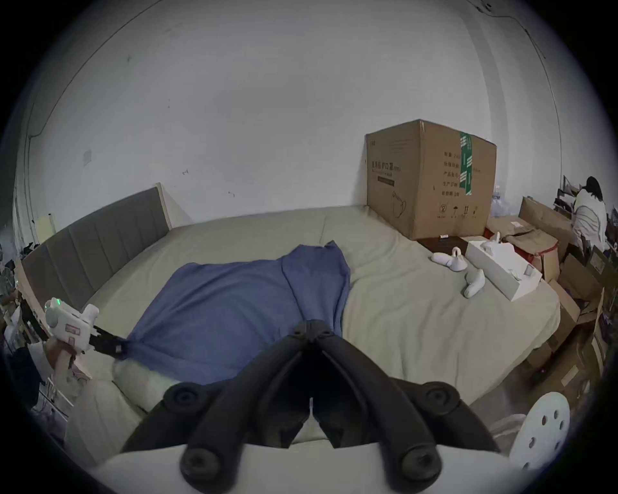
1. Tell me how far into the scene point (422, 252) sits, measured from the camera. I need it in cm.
59.6 cm
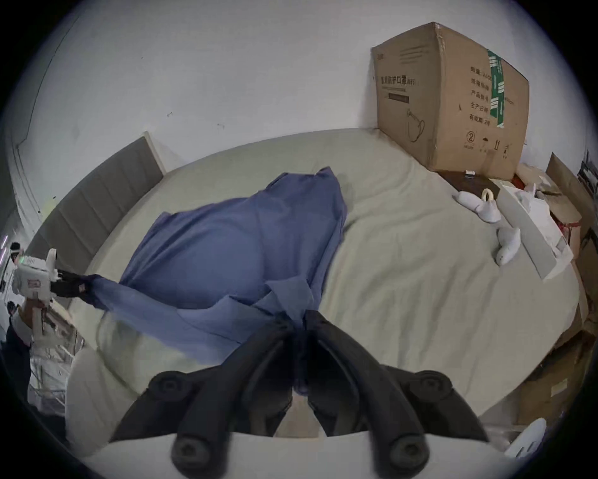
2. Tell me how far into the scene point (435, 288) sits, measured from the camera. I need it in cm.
21.9 cm
